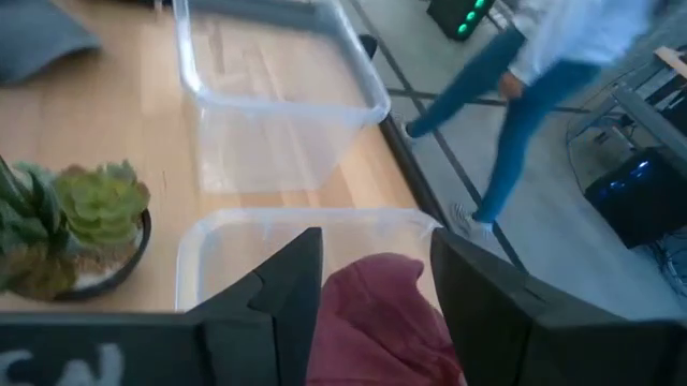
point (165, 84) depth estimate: 17.7 inches
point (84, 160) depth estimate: 13.8 inches
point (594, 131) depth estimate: 109.1 inches
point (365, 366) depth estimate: 7.9 inches
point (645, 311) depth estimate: 74.6 inches
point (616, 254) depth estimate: 83.1 inches
